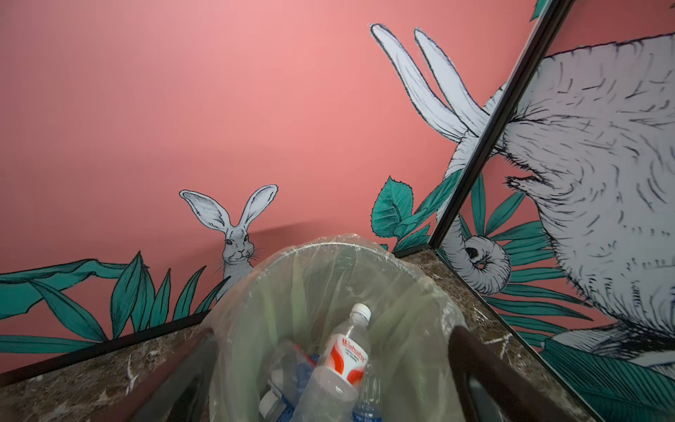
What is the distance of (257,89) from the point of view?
0.369 meters

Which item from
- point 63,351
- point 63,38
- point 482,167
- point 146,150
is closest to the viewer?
point 63,38

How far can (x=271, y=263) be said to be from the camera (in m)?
0.310

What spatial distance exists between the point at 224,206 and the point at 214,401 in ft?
1.000

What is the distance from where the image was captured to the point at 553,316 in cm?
59.1

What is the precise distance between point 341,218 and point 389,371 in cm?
32.0

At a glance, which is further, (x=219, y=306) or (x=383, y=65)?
(x=383, y=65)

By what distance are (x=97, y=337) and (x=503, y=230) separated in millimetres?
984

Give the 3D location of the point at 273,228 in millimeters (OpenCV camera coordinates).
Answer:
(-127, 51, 523)

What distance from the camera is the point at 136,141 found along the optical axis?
332 mm

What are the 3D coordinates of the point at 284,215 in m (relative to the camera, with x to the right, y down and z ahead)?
(-0.102, 0.024, 0.518)

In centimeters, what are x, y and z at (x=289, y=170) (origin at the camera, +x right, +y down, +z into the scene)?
(-8.1, -6.1, 46.8)

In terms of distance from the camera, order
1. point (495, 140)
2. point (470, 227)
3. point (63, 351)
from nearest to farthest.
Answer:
point (63, 351) < point (495, 140) < point (470, 227)

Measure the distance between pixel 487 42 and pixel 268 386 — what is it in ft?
2.504

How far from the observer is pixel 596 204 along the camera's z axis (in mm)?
498

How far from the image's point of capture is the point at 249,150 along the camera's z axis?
0.412m

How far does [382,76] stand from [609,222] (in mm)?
543

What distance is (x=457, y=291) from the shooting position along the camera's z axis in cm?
69.6

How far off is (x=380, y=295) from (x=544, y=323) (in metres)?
0.551

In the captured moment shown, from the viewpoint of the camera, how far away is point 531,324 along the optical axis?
63.8cm

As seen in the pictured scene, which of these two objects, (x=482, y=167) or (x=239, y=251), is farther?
(x=482, y=167)

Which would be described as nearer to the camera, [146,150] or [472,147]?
[146,150]

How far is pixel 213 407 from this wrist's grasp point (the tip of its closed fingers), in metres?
0.180

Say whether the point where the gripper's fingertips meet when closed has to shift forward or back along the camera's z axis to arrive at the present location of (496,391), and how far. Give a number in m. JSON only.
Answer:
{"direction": "back", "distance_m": 0.025}

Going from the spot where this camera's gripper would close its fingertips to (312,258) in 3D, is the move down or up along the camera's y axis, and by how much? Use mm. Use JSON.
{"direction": "down", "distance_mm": 25}

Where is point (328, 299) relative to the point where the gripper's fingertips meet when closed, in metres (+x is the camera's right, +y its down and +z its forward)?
(-0.003, 0.105, 0.316)

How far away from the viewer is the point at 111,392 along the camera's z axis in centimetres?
40.4
